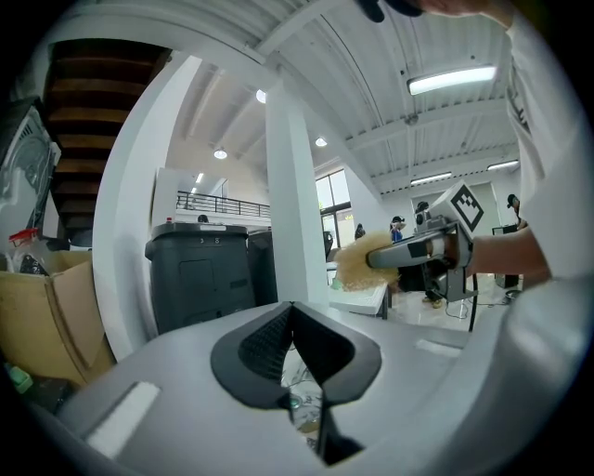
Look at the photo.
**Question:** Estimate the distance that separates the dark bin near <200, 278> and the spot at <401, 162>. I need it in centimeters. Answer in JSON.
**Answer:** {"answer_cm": 424.5}

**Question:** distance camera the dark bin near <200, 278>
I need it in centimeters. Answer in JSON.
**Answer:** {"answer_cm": 57.7}

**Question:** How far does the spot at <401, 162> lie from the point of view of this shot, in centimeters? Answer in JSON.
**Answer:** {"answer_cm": 270.0}

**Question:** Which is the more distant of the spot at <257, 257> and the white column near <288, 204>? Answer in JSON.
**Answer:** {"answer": "spot at <257, 257>"}

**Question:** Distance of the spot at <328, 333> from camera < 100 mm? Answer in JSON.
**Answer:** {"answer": true}

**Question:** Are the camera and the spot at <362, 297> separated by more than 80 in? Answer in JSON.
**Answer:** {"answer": false}

